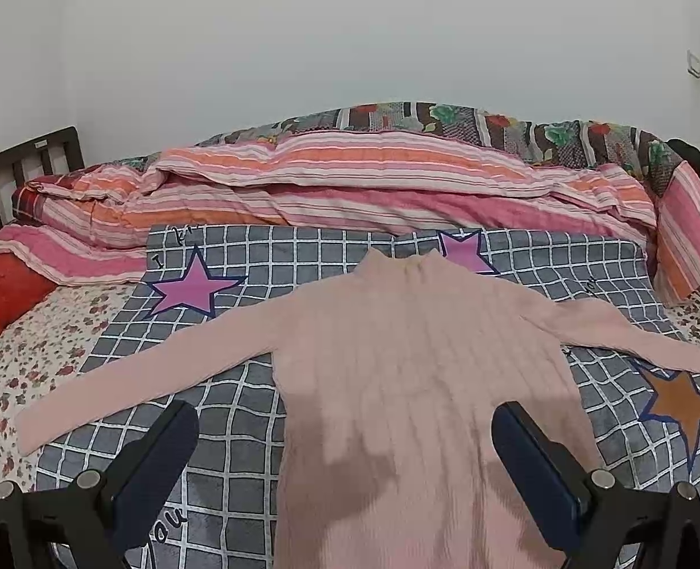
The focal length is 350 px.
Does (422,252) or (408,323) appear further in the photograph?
(422,252)

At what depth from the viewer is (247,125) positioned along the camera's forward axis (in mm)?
802

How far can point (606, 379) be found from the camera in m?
0.346

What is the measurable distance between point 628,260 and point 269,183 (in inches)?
28.49

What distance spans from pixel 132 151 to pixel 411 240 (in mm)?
901

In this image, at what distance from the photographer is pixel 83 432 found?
290mm

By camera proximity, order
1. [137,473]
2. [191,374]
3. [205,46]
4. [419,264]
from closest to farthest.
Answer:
1. [137,473]
2. [191,374]
3. [419,264]
4. [205,46]

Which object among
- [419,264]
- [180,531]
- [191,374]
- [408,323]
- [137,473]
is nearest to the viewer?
[137,473]

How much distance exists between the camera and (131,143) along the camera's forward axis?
2.883ft

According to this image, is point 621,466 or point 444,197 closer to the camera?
point 621,466

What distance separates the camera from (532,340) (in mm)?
426

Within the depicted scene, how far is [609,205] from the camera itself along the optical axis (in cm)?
56.2

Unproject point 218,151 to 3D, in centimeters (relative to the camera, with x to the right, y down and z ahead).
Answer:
(-27.1, -27.9, 65.9)

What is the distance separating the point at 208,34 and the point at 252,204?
1.851 feet

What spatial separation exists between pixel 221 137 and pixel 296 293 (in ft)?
1.673

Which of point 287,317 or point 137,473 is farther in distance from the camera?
point 287,317

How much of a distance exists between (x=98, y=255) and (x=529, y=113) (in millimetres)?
1053

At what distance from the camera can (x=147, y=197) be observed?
0.648m

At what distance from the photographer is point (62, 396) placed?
324 mm

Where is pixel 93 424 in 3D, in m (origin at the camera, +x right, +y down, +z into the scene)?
(-0.297, 0.156, 0.302)

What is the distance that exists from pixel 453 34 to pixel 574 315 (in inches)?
25.97

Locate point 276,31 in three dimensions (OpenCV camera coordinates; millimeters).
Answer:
(-176, -626, 689)

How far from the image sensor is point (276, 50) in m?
0.711
